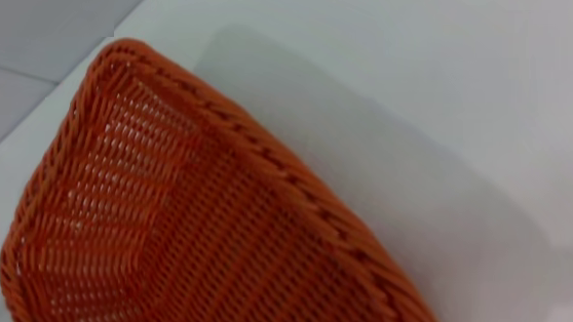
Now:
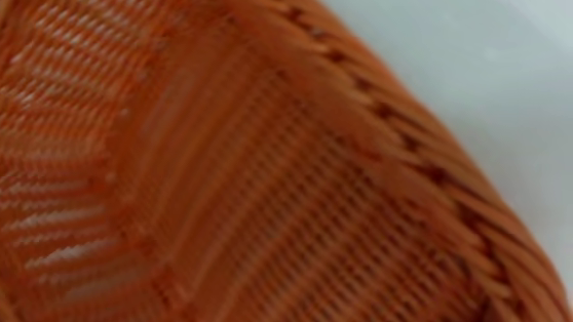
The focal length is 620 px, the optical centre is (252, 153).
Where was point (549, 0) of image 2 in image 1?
[443, 120]
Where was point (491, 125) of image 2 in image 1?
[415, 214]
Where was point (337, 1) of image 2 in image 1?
[296, 127]
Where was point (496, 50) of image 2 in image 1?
[412, 158]
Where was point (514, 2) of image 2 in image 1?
[420, 122]
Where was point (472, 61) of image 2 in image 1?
[397, 166]
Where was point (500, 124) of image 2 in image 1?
[421, 213]
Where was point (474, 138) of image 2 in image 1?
[405, 225]
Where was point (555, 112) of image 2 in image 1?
[457, 201]
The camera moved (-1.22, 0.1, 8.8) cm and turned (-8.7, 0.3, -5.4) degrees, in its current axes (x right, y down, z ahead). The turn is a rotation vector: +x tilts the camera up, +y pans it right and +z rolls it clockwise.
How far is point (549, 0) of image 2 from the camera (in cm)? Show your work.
Match in image 1: (443, 120)
Lens distortion: small
Corrected for the turn = (443, 120) rotated by (8.7, -0.3, 5.4) degrees = (450, 43)
Shift in x = 450 − 549 = -99 px
Pixels from centre = 450 − 252 = 198 px
Depth = (focal length × move right − pixels from centre × move ahead) / shift = (620 × (-1.22) − 198 × 8.8) / (-99) = (-756.4 − 1742.4) / (-99) = -2498.8 / (-99) = 25.2 cm
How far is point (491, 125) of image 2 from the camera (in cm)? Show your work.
Match in image 1: (415, 214)
Lens distortion: small
Corrected for the turn = (415, 214) rotated by (8.7, -0.3, 5.4) degrees = (409, 135)
Shift in x = 409 − 491 = -82 px
Pixels from centre = 409 − 252 = 157 px
Depth = (focal length × move right − pixels from centre × move ahead) / shift = (620 × (-1.22) − 157 × 8.8) / (-82) = (-756.4 − 1381.6) / (-82) = -2138 / (-82) = 26.1 cm
